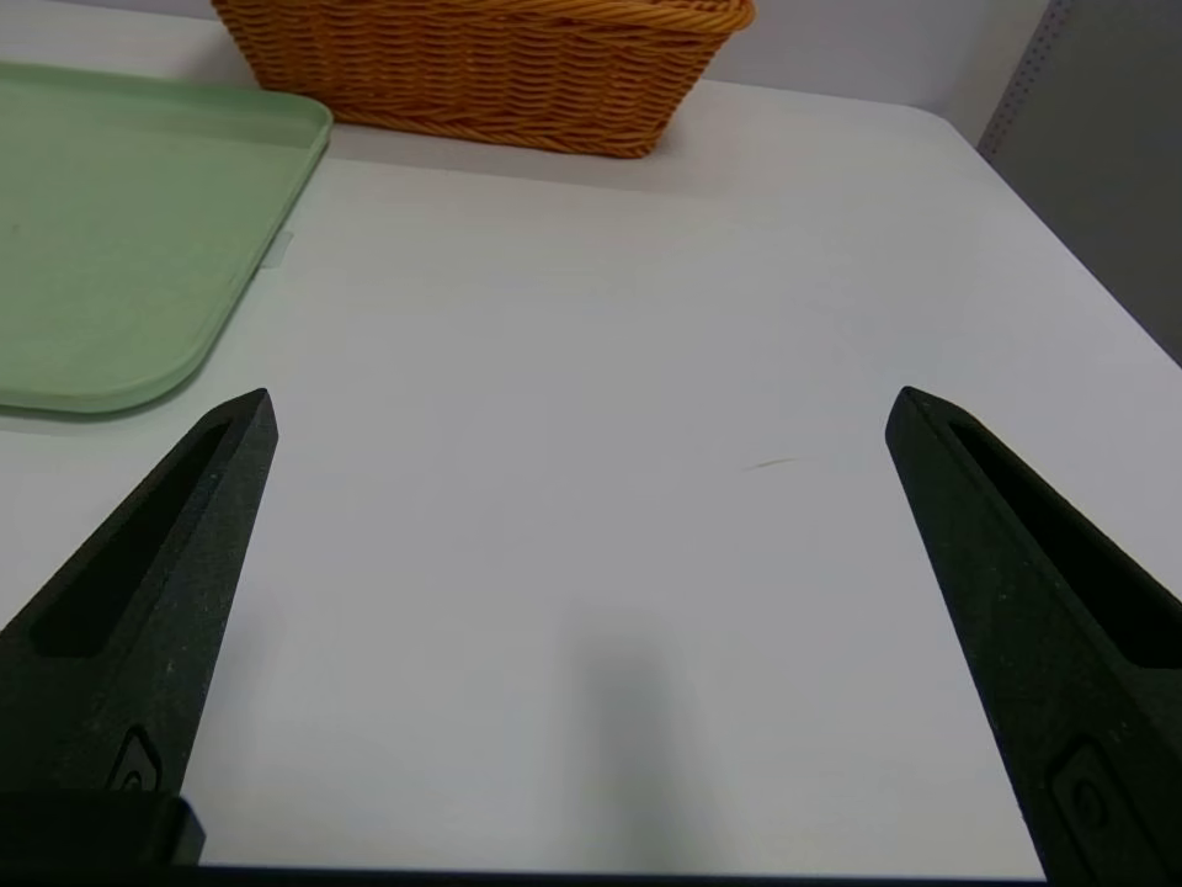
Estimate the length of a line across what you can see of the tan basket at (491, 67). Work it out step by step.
Real span ≈ 23.6 cm
Edge pixels: (256, 79), (698, 79)
Span in the image = 698 - 256 = 442 px
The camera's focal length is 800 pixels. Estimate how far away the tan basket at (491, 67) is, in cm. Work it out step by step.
Depth = focal length * real span / span in the image = 800 * 23.6 / 442 = 42.7 cm
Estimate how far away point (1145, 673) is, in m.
0.072
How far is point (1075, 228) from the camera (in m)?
0.680
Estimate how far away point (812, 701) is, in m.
0.206
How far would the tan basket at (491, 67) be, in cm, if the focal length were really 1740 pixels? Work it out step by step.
Depth = focal length * real span / span in the image = 1740 * 23.6 / 442 = 92.9 cm
